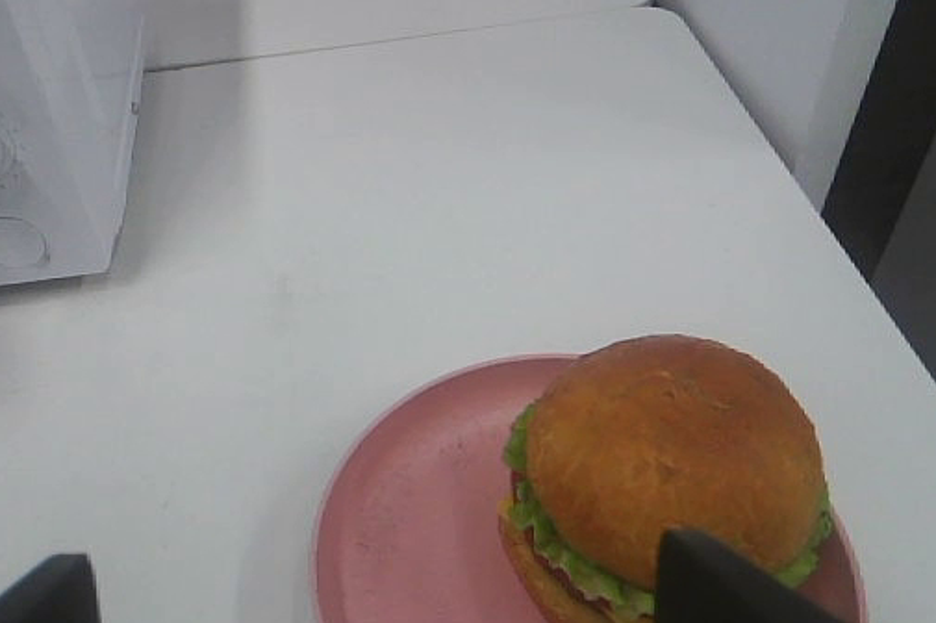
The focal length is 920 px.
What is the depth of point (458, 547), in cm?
39.9
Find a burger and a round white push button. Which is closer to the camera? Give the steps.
Burger: at (662, 432), depth ≈ 31.9 cm
Round white push button: at (12, 240), depth ≈ 50.7 cm
Depths: 31.9 < 50.7
Closer to the camera: burger
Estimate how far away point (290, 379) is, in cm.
48.3
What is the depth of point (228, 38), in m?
0.725
